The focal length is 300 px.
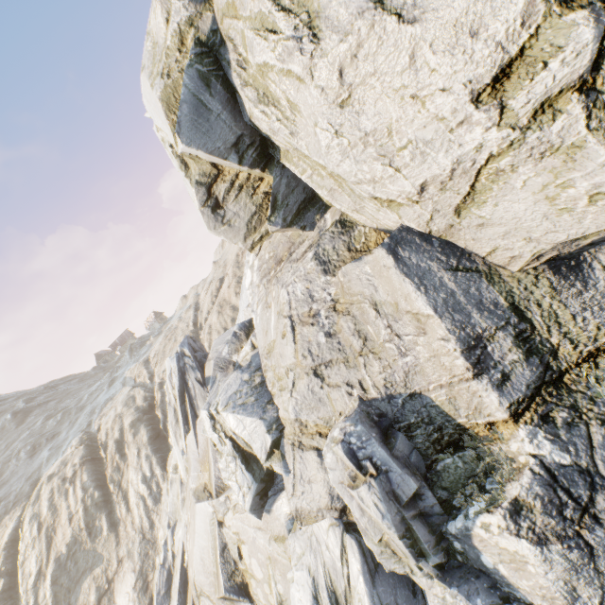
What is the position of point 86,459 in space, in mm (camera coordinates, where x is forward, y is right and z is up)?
(32344, -23095, -16829)

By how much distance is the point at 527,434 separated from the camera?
21.9ft

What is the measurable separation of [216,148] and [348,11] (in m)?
5.95

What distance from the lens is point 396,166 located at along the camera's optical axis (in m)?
7.16

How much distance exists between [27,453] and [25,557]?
28.2 meters

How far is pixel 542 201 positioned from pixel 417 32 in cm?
384

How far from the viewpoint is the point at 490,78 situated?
4.96 m

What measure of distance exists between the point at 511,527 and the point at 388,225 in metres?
7.86

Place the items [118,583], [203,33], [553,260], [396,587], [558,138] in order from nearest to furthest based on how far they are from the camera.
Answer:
[558,138]
[553,260]
[396,587]
[203,33]
[118,583]

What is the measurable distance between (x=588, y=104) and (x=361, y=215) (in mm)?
5660

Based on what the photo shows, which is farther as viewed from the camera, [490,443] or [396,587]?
[396,587]

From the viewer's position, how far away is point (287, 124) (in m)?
8.55

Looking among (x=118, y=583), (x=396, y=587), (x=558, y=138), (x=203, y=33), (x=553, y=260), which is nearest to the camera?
(x=558, y=138)

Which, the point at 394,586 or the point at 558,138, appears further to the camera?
the point at 394,586

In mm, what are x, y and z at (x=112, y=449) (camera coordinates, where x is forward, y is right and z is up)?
(30422, -19061, -14783)

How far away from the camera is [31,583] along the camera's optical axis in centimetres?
2450

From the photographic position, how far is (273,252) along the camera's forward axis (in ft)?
46.4

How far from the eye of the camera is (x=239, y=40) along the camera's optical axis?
28.1ft

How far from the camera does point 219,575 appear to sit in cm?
1430

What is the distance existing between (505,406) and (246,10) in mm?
11484

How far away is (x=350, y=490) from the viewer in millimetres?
8070

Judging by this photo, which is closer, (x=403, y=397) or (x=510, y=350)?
(x=510, y=350)

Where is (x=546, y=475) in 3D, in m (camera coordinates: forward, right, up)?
(6.35, 5.13, -3.62)
